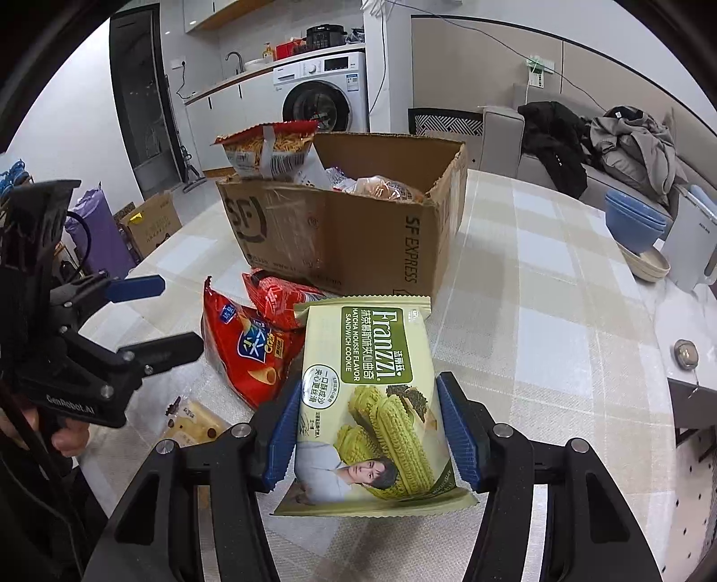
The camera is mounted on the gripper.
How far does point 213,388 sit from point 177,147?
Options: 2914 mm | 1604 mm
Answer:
2914 mm
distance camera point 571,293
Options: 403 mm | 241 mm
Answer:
241 mm
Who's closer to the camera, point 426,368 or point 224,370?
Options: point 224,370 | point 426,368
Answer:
point 426,368
